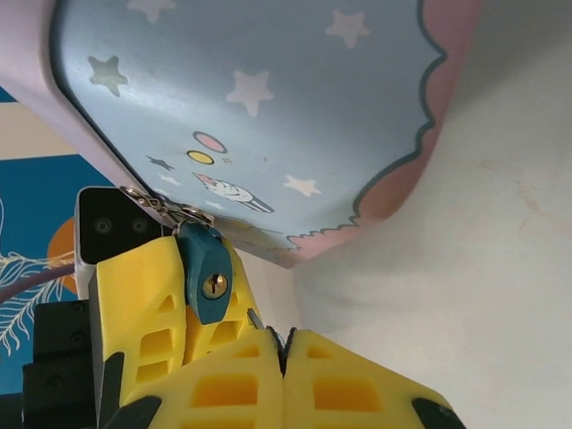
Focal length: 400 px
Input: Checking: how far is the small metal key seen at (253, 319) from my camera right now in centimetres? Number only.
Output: 14
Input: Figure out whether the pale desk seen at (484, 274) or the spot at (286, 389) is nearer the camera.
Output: spot at (286, 389)
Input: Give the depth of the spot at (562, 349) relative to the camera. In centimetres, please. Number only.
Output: 14
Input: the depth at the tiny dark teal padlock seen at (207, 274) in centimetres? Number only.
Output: 12
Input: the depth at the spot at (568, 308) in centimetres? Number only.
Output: 13
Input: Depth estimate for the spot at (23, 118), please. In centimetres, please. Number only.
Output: 71
